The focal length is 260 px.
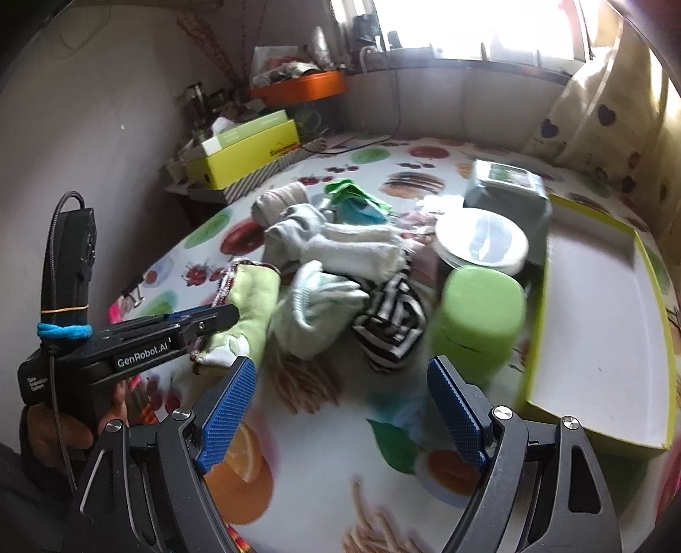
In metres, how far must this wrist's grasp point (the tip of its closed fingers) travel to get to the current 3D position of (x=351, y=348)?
0.066

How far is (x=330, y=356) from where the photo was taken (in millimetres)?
192

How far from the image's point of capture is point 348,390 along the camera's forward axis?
0.558ft

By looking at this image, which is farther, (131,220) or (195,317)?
(131,220)

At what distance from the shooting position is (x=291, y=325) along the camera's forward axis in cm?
17.1

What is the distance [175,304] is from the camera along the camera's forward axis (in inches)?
10.98

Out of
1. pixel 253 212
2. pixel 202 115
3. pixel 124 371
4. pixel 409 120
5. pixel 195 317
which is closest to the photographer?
pixel 124 371

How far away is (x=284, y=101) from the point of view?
0.597m

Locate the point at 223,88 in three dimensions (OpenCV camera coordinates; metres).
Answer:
(-0.524, -0.909, 0.836)

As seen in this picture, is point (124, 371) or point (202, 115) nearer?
point (124, 371)

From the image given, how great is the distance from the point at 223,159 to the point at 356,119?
1.438 feet

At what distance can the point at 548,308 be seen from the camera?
0.169 metres

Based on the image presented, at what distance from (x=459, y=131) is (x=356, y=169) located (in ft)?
1.151

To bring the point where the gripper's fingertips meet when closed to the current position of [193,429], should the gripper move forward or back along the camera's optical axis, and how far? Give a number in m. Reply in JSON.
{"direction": "back", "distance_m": 0.064}

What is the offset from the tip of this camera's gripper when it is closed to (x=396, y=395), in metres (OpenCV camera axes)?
(0.036, 0.034, 0.031)

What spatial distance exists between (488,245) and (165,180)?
120.6cm

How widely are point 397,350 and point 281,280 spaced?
0.481 feet

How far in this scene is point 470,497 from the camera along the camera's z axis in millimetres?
101

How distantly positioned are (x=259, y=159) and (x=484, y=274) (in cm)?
59.2

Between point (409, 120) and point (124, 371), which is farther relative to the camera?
point (409, 120)

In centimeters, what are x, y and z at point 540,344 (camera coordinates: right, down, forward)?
(12.4, 3.4, 12.5)

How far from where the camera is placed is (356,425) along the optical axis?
15.1 cm

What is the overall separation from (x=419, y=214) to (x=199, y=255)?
31.0 centimetres

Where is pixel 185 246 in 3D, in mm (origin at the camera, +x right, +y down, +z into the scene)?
(-256, -72, 378)

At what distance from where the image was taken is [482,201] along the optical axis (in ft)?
0.659

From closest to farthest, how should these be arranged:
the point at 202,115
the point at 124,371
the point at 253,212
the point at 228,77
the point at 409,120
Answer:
the point at 124,371, the point at 253,212, the point at 409,120, the point at 228,77, the point at 202,115

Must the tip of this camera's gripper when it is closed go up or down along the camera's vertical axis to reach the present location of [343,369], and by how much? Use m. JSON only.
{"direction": "down", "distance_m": 0.021}
